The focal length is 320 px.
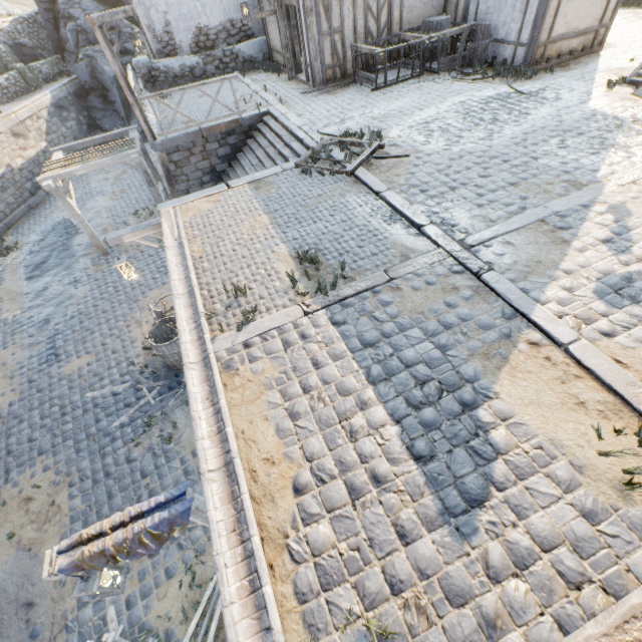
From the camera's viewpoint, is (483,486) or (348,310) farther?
(348,310)

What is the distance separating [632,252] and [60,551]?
8.05 m

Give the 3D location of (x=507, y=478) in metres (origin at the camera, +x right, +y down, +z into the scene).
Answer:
(1.74, 1.48, 3.00)

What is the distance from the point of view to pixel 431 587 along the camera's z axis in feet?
8.48

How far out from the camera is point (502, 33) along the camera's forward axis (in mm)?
10117

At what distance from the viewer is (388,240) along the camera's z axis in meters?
5.58

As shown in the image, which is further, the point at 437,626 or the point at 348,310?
the point at 348,310

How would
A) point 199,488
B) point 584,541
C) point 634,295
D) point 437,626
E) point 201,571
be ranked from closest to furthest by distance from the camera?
point 437,626 < point 584,541 < point 634,295 < point 201,571 < point 199,488

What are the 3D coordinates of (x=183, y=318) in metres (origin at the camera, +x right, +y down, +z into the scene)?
(-2.09, -0.04, 4.88)

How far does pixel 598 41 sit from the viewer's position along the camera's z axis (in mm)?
10148

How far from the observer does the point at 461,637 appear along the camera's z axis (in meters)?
2.39

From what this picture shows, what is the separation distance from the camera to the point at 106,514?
639 cm

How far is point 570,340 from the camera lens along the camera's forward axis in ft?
12.4

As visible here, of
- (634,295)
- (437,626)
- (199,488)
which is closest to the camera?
(437,626)

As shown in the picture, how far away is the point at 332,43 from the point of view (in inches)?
428

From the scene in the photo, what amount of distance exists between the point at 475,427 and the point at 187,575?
560 centimetres

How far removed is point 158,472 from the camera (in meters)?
6.77

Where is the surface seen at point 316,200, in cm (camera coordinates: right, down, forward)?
(-10, -255, 677)

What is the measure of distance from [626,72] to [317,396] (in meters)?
12.6

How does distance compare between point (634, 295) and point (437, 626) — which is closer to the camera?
point (437, 626)

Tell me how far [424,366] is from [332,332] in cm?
127

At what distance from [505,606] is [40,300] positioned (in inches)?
570

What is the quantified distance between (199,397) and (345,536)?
2259 millimetres
